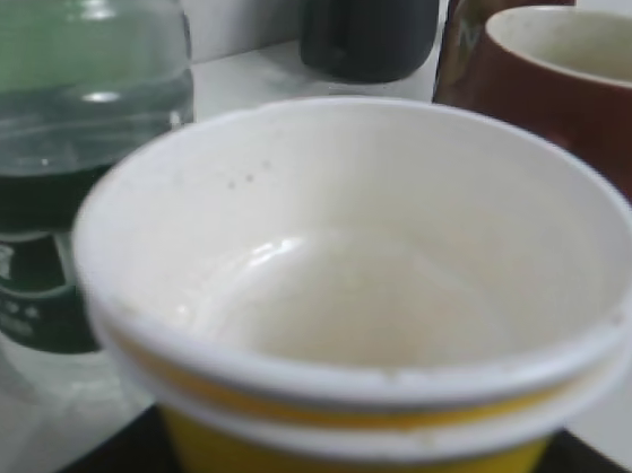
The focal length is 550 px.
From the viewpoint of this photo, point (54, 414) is 150 mm away.
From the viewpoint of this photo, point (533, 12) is 200 mm away.
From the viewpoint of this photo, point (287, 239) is 104 mm away.
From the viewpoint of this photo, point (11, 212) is 113 mm away.
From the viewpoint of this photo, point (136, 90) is 111 mm away.
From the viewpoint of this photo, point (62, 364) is 139 mm away.
